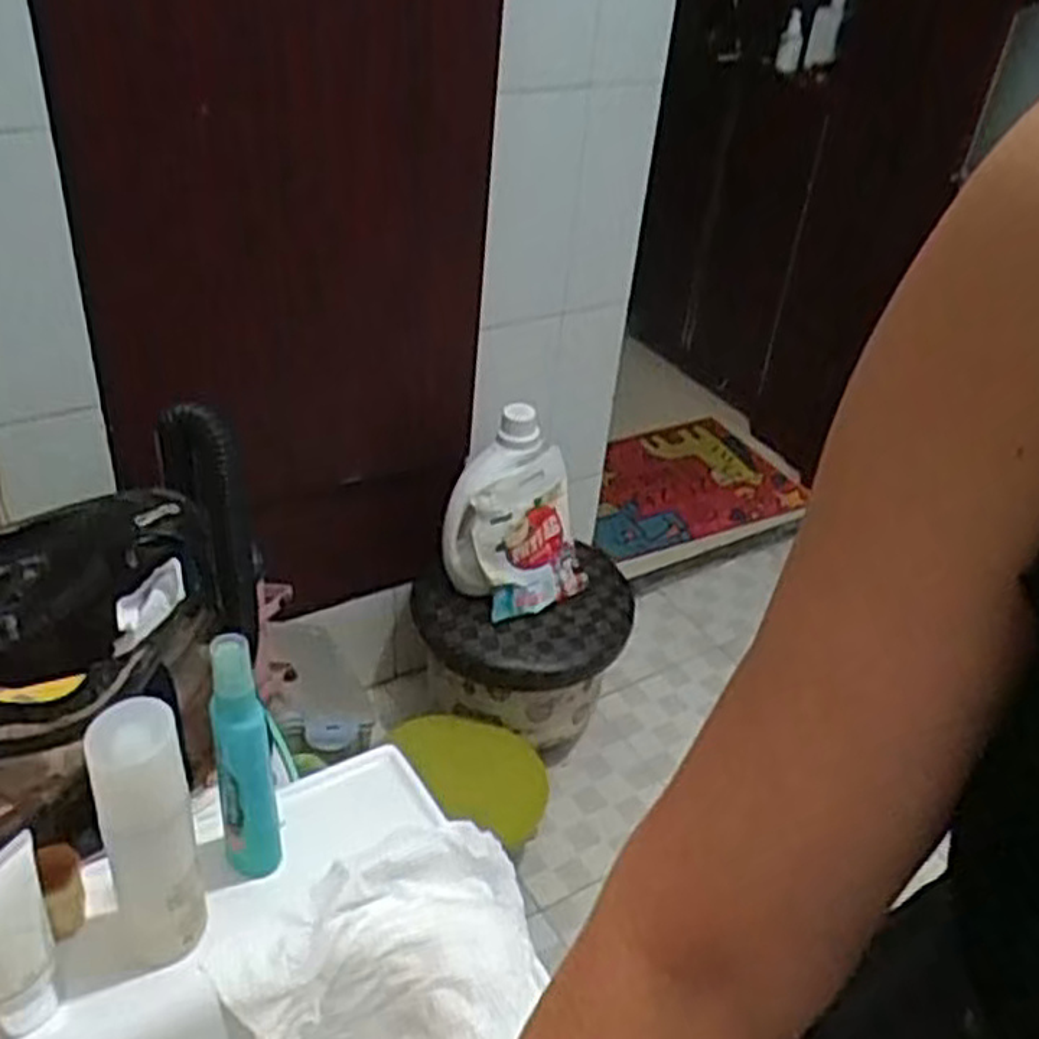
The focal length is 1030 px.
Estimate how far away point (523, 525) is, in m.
1.380
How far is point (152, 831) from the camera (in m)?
0.511
